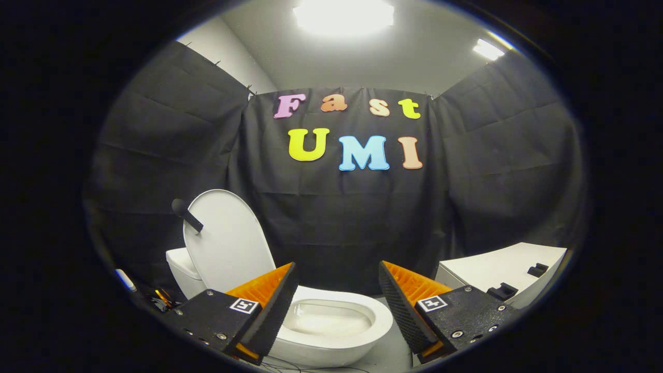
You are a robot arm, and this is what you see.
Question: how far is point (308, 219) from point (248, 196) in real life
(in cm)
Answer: 47.8

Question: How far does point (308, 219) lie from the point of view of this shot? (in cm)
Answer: 111.8

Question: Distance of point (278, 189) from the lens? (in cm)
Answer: 112.0

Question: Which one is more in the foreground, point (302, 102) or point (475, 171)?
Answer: point (475, 171)

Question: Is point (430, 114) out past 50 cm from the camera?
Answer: Yep.

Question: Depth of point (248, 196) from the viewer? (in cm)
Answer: 109.6

